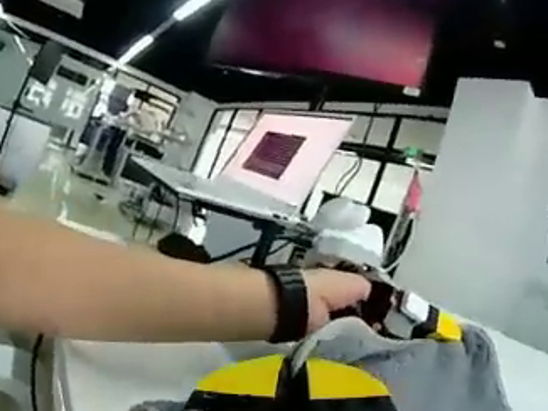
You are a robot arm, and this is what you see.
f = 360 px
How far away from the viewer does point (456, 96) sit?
284.0 centimetres.

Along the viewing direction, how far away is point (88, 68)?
550.0 centimetres.

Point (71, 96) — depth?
541.8 centimetres.

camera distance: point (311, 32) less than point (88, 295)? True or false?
False.

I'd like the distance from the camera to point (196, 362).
28.6 centimetres.

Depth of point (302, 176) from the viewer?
72.1 centimetres.

